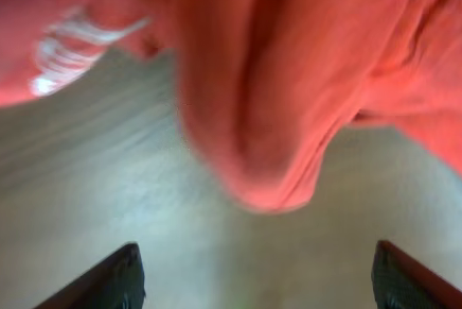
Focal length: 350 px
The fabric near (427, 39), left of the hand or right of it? Right.
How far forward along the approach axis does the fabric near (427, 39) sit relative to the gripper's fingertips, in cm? 4.2 cm.
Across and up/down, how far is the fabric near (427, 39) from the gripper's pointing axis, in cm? Right 5.4 cm, up 5.2 cm.
